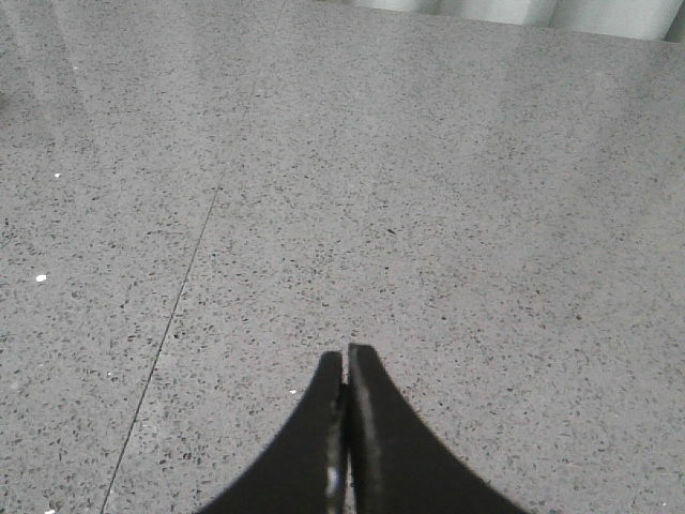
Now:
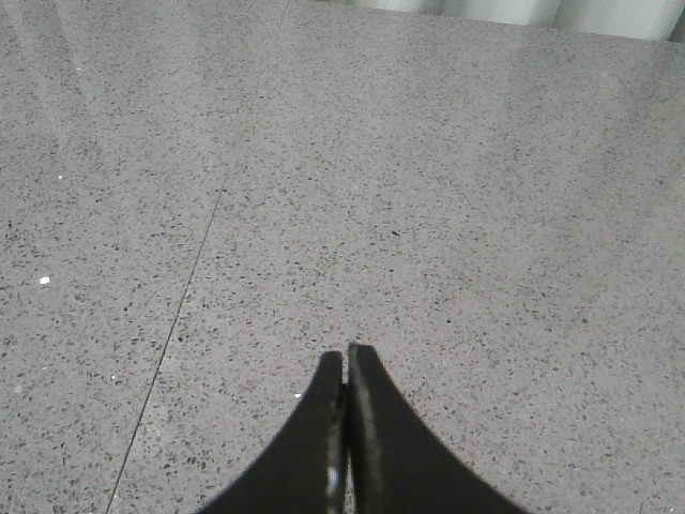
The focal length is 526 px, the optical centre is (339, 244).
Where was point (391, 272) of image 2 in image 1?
[386, 269]
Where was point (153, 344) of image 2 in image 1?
[149, 341]
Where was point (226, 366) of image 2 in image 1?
[222, 363]
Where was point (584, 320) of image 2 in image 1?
[578, 317]
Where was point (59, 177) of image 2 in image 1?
[56, 175]
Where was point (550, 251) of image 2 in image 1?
[545, 248]
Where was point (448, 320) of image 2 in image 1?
[443, 317]
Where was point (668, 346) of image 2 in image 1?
[661, 342]
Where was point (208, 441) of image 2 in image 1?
[203, 437]
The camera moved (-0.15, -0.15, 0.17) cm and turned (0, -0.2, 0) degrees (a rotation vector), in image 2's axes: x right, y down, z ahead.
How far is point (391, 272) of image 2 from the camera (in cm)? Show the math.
Same point in image 1: (386, 269)
Lens distortion: small
With the camera's turn undone = (386, 269) rotated by (0, 0.2, 0) degrees = (388, 269)
Disparity in x = 388 - 391 = -3 px, too small to triangulate
Depth by eye ≈ 33.1 cm
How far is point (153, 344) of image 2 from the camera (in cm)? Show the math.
Same point in image 1: (149, 341)
Lens distortion: small
With the camera's turn undone = (149, 341) rotated by (0, 0.2, 0) degrees = (151, 341)
Disparity in y = 341 - 344 = -3 px, too small to triangulate
Depth by eye ≈ 28.2 cm
